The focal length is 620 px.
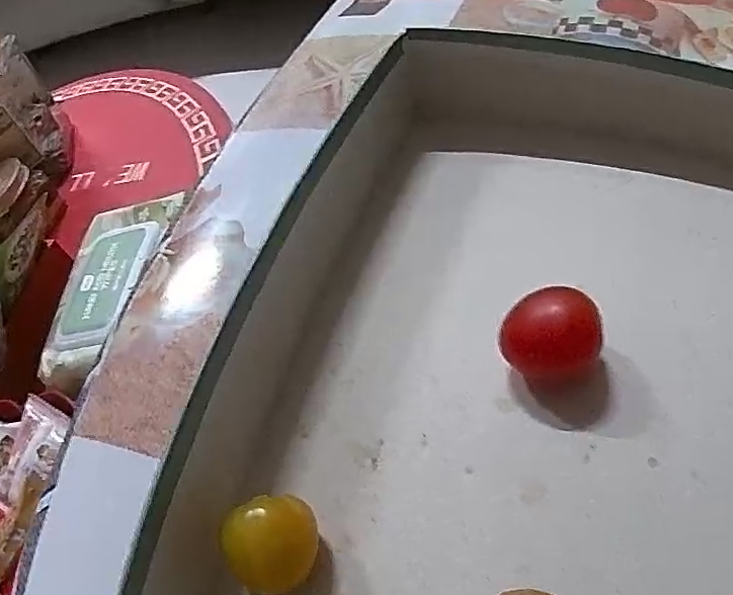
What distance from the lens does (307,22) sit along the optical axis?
1.306 metres

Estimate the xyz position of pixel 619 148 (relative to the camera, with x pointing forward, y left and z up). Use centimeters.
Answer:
(18.9, -7.8, 5.2)

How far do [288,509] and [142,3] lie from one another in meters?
1.522

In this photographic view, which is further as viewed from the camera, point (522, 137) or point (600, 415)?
point (522, 137)

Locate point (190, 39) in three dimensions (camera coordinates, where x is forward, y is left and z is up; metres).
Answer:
(1.404, 0.453, 0.640)

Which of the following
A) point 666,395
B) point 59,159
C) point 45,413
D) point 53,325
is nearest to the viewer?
point 666,395

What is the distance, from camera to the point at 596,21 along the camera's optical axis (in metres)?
0.239

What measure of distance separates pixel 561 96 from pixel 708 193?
2.20 inches

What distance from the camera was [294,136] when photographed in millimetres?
230

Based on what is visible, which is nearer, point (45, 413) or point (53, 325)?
point (45, 413)

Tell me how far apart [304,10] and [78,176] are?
2.968 ft

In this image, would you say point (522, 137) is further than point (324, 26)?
No

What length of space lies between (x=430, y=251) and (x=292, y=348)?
0.156ft

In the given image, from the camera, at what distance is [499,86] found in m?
0.196

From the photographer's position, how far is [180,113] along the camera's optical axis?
61.5 cm

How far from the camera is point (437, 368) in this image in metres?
0.156

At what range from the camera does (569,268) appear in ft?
0.540

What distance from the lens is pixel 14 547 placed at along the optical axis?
0.332 metres

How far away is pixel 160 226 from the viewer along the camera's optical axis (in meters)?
0.428

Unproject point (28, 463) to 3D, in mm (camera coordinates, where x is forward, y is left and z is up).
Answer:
(358, 226, -88)

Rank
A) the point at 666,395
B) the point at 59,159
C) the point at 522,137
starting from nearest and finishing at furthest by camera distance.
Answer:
the point at 666,395
the point at 522,137
the point at 59,159

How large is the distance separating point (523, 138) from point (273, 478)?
13.1 cm

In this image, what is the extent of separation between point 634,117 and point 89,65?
168.7cm
